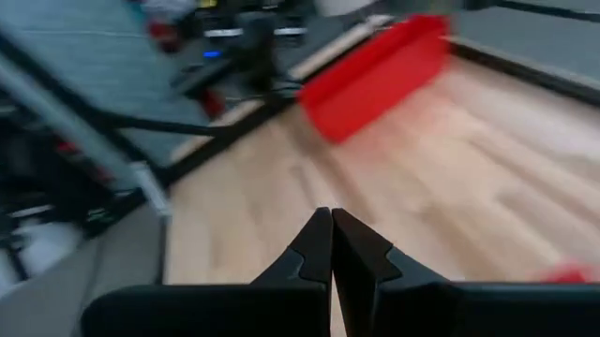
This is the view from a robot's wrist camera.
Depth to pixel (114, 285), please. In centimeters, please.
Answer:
63.3 centimeters
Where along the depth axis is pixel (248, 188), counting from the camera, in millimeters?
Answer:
632 millimeters
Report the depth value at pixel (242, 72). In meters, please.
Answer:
0.679 meters
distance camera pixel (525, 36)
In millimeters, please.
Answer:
1785 millimeters
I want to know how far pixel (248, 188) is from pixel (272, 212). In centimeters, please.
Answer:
10.3 centimeters
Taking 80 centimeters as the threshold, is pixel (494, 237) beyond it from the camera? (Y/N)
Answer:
N
